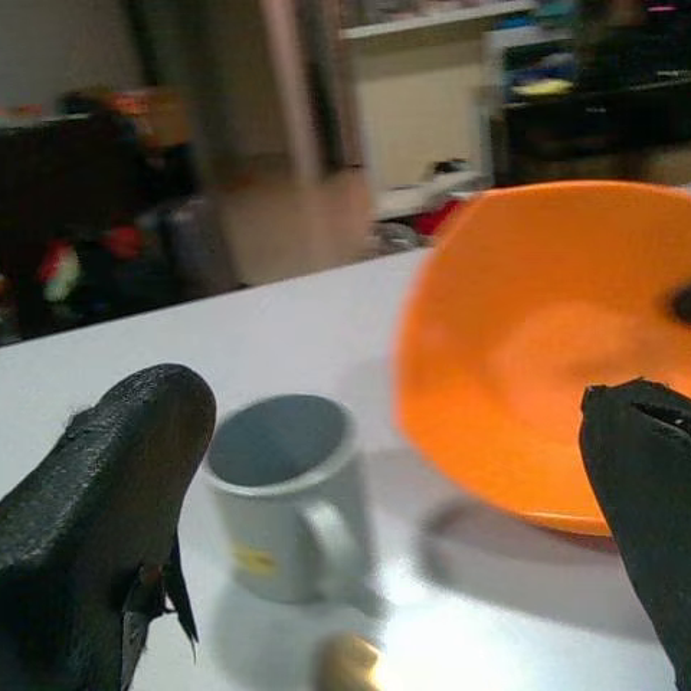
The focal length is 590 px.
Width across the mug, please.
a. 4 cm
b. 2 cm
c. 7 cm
c
